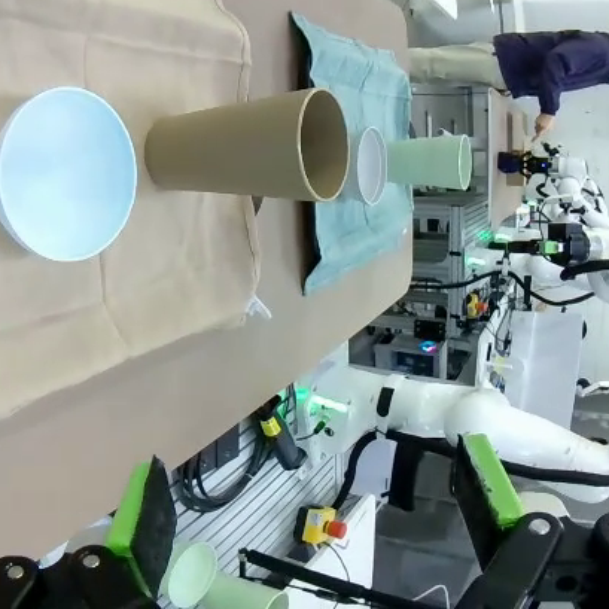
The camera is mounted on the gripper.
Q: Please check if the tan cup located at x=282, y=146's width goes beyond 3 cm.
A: Yes
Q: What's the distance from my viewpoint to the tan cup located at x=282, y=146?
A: ~0.369 m
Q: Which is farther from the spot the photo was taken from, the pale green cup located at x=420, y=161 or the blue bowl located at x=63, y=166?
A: The pale green cup
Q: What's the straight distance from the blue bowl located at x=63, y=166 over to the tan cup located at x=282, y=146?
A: ~0.155 m
